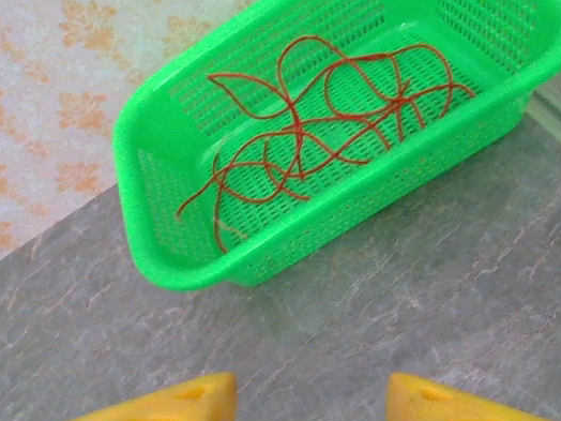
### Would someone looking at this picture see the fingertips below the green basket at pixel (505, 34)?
yes

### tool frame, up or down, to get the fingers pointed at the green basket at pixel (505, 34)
up

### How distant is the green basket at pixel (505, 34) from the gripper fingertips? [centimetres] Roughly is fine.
37

